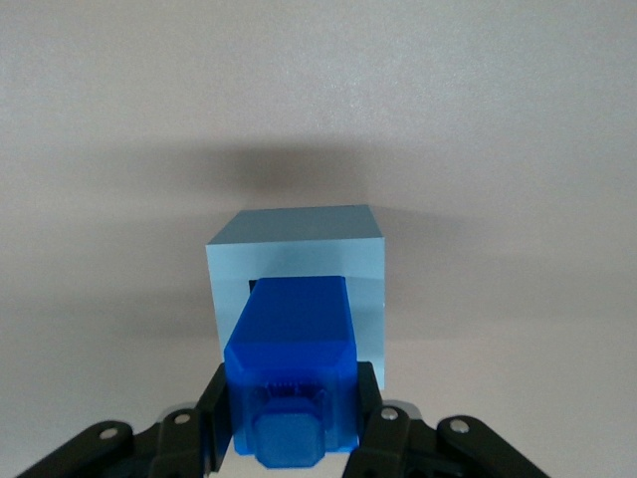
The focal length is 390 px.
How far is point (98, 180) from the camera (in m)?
0.262
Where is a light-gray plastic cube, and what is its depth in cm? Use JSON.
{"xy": [297, 261], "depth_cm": 19.4}
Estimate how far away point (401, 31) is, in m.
0.233
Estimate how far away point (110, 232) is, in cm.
27.3
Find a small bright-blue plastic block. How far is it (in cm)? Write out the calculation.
Position in the image: (291, 353)
Edges: (226, 374), (357, 370)
Size in the image = √((357 - 226)² + (374 - 370)²) = 131 px
Actual size ≈ 4.6 cm
Depth = focal length · actual size / size in the image = 390 · 4.6 / 131 = 13.7 cm
